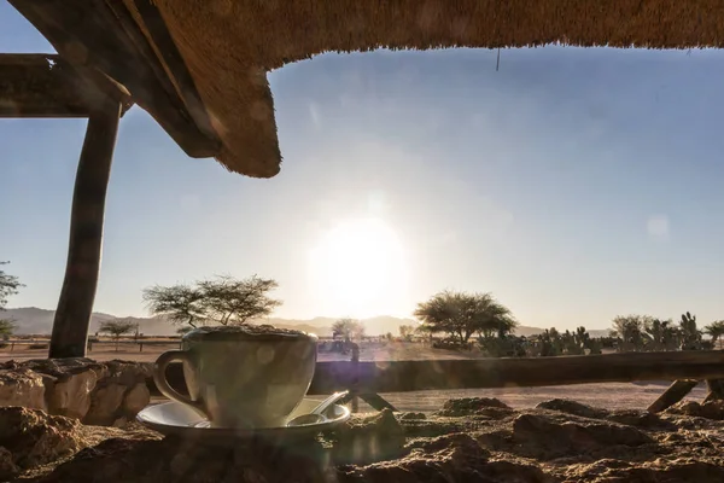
### how long the cup handle seen at <164, 382> is?
2.2 in

### What's the camera's distance to the cup handle seen at <164, 382>?
16.6 in

### Along whichever side is longest, how long is the white coffee cup seen at <241, 373>?
4.4 in

### Work out whether the rock seen at <572, 436> or the white coffee cup seen at <241, 373> is the more distant one.
The rock

